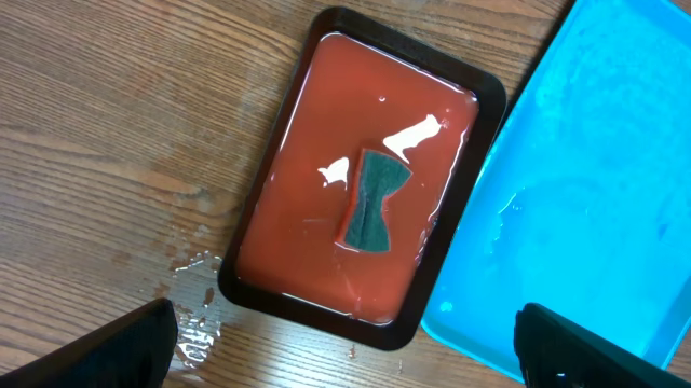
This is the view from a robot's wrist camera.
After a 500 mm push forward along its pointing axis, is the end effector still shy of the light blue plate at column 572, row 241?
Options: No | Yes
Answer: No
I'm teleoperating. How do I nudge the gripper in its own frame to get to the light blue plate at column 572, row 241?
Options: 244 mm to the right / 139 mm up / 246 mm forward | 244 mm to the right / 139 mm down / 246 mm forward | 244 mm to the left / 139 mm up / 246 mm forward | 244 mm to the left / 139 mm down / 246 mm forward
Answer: 244 mm to the right / 139 mm down / 246 mm forward
